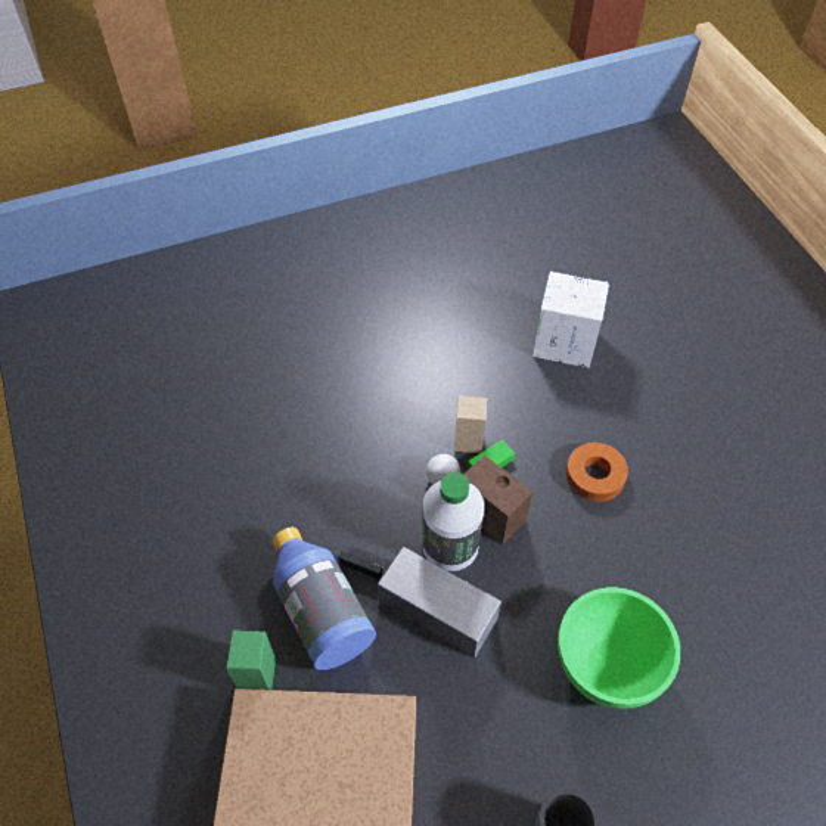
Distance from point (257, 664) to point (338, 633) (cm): 8cm
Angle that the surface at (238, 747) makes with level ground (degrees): 0°
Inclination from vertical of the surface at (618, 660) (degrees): 90°
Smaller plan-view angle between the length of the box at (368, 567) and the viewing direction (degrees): 67°
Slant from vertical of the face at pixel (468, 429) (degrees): 0°
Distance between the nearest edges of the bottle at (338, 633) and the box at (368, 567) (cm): 1cm
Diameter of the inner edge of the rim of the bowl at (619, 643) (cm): 11cm
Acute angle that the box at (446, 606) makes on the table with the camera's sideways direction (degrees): 31°
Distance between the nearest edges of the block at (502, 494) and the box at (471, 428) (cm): 4cm
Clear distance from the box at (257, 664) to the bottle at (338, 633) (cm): 3cm
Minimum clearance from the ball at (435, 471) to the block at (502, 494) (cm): 2cm
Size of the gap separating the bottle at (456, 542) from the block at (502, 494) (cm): 1cm
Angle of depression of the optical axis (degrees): 55°
